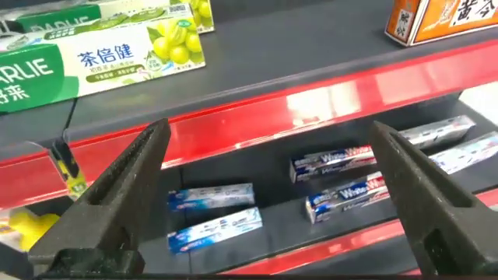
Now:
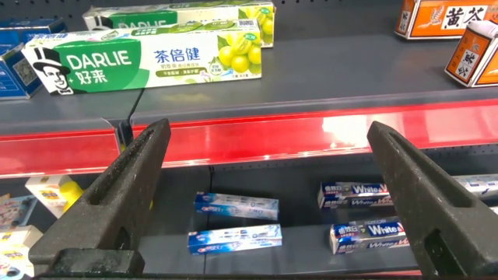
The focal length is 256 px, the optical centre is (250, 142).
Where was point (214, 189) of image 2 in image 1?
[186, 185]
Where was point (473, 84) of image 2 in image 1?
[411, 42]
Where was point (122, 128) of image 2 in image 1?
[57, 148]
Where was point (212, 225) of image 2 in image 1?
[191, 222]
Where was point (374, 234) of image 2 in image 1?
[346, 197]
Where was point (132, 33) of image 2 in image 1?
[45, 37]
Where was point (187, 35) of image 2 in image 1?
[111, 31]
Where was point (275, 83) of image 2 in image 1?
[221, 70]
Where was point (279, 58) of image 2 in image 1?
[223, 42]
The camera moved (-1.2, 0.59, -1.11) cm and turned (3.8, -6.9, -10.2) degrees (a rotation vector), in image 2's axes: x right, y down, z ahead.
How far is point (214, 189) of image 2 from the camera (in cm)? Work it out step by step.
In image 1: (186, 185)
Lens distortion: small
Corrected for the turn = (186, 185) rotated by (-3.8, 6.9, 10.2) degrees = (209, 192)
Disparity in x = 209 − 214 = -5 px, too small to triangulate
Depth by eye ≈ 67.8 cm
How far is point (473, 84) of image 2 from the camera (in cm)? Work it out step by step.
In image 1: (411, 42)
Lens distortion: small
Corrected for the turn = (411, 42) rotated by (-3.8, 6.9, 10.2) degrees = (469, 88)
Disparity in x = 469 − 473 = -4 px, too small to triangulate
Depth by eye ≈ 23.1 cm
